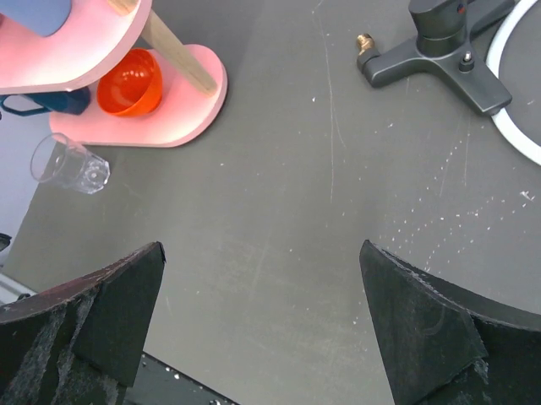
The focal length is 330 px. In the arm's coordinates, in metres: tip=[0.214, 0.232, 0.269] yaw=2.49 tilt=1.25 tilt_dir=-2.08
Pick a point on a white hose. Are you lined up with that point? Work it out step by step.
White hose: pixel (525, 145)
Going straight down, the gripper lands at: (352, 294)
Gap right in the picture ≈ 0.188 m
Gap up in the picture ≈ 0.139 m
Picture right, in the arm's axes = (cos(yaw), sin(yaw)) = (cos(2.49), sin(2.49)) = (-0.795, 0.606)
Picture up, in the arm's axes = (-sin(yaw), cos(yaw)) = (-0.606, -0.795)
Move = gap right * picture right + gap up * picture up = 0.188 * (-0.795, 0.606) + 0.139 * (-0.606, -0.795) = (-0.234, 0.003) m
Target = tip + move = (0.214, 0.232) + (-0.234, 0.003) = (-0.020, 0.235) m
Distance to move = sqrt((-0.234)^2 + 0.003^2) = 0.234 m
Lined up (within 0.02 m)? 0.234 >= 0.02, so no
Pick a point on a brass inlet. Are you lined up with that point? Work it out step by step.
Brass inlet: pixel (365, 41)
Going straight down, the gripper lands at: (352, 294)
Gap right in the picture ≈ 0.049 m
Gap up in the picture ≈ 0.314 m
Picture right, in the arm's axes = (cos(yaw), sin(yaw)) = (cos(2.49), sin(2.49)) = (-0.795, 0.606)
Picture up, in the arm's axes = (-sin(yaw), cos(yaw)) = (-0.606, -0.795)
Move = gap right * picture right + gap up * picture up = 0.049 * (-0.795, 0.606) + 0.314 * (-0.606, -0.795) = (-0.229, -0.220) m
Target = tip + move = (0.214, 0.232) + (-0.229, -0.220) = (-0.015, 0.012) m
Distance to move = sqrt((-0.229)^2 + (-0.220)^2) = 0.318 m
Lined up (within 0.02 m)? 0.318 >= 0.02, so no
